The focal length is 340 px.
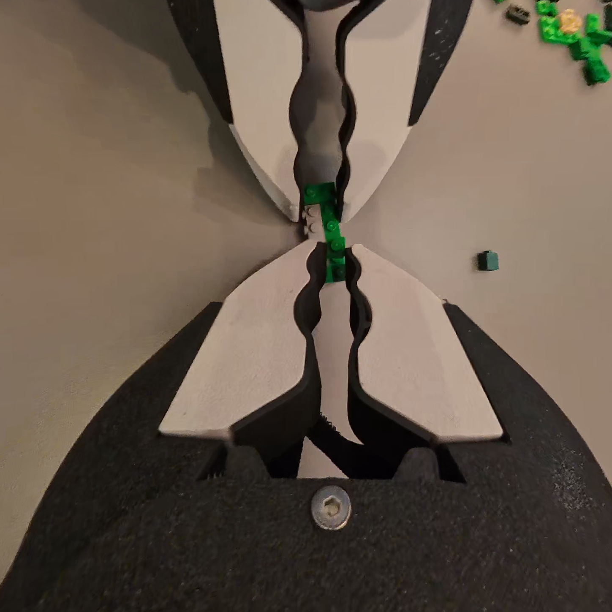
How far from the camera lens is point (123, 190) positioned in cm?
15.7

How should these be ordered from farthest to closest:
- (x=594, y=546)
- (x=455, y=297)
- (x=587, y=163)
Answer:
1. (x=587, y=163)
2. (x=455, y=297)
3. (x=594, y=546)

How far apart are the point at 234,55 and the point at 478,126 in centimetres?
16.1

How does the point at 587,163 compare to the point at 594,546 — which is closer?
the point at 594,546

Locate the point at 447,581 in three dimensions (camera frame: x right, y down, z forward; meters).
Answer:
(0.018, 0.034, 0.045)

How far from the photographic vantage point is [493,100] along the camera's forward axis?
196 millimetres

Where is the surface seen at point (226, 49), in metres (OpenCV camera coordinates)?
(-0.026, -0.084, 0.106)

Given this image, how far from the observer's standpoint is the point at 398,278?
0.336ft

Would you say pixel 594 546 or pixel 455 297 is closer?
pixel 594 546

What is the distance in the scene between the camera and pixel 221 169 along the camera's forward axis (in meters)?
0.17

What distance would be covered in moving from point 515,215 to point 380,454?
0.625 feet

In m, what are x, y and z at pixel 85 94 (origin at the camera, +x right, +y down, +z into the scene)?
(-0.098, -0.096, 0.153)

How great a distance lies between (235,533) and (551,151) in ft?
0.88

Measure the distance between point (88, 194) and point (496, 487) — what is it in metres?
0.18

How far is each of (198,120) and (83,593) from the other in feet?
0.56

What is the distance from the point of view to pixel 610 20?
0.21 m

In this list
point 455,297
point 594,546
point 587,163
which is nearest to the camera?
point 594,546

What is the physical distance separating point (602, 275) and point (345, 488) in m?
0.25

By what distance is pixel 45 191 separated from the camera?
5.94 inches

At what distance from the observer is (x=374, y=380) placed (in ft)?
0.24

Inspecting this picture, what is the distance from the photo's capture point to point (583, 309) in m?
0.21

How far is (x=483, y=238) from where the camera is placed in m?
0.19
